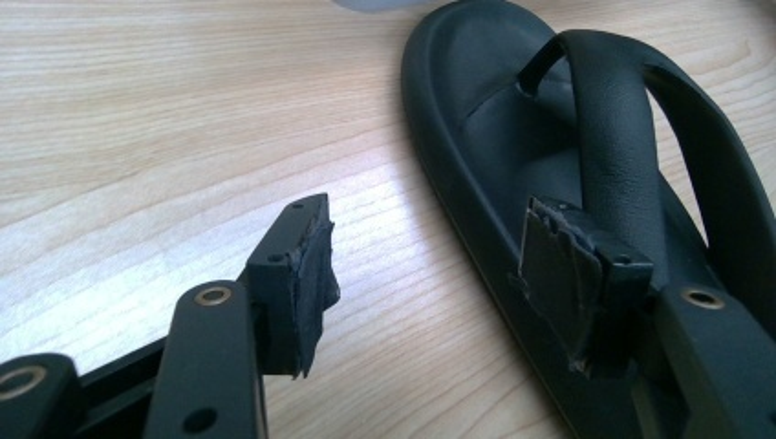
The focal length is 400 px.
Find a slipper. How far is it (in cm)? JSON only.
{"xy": [529, 112], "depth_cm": 19.0}
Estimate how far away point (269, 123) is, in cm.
16.2
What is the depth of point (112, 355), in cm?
11.5
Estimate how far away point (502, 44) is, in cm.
20.1
